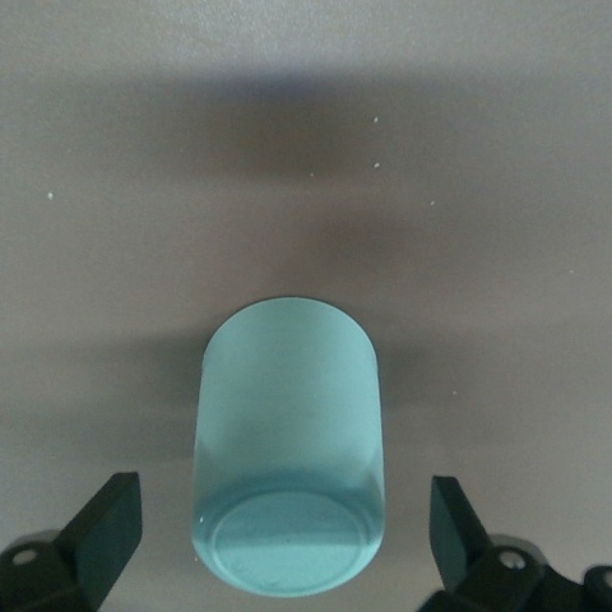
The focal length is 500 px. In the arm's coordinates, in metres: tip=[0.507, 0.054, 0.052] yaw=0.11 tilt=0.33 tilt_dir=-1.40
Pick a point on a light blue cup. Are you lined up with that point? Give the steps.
Light blue cup: at (290, 485)
Spot straight below the gripper: (290, 487)
Error right in the image ≈ 0.001 m
Error up in the image ≈ 0.026 m
Image right, in the arm's axes = (cos(yaw), sin(yaw)) = (cos(0.11), sin(0.11)) = (0.994, 0.110)
Image up, in the arm's axes = (-sin(yaw), cos(yaw)) = (-0.110, 0.994)
Move = error right × image right + error up × image up = 0.001 × (0.994, 0.110) + 0.026 × (-0.110, 0.994) = (-0.002, 0.026) m
Goal = tip + move = (0.507, 0.054) + (-0.002, 0.026) = (0.505, 0.080) m
Length of the move = √((-0.002)² + 0.026²) = 0.026 m
Lined up (within 0.02 m)? 0.026 ≥ 0.02, so no
